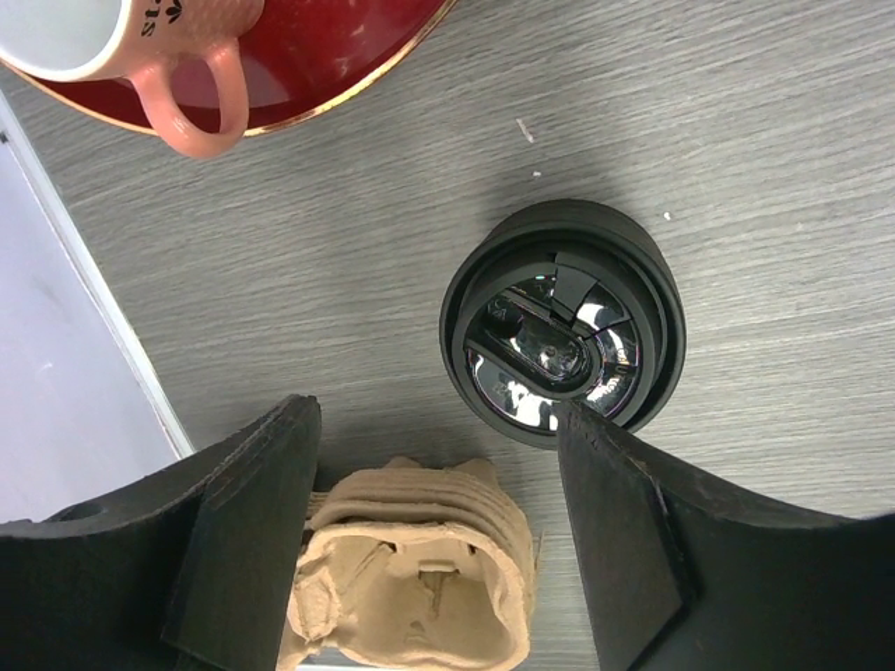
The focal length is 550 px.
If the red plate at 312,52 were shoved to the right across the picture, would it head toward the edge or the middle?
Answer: The middle
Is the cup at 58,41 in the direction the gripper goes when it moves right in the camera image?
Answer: No
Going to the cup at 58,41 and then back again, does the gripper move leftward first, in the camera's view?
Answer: Yes
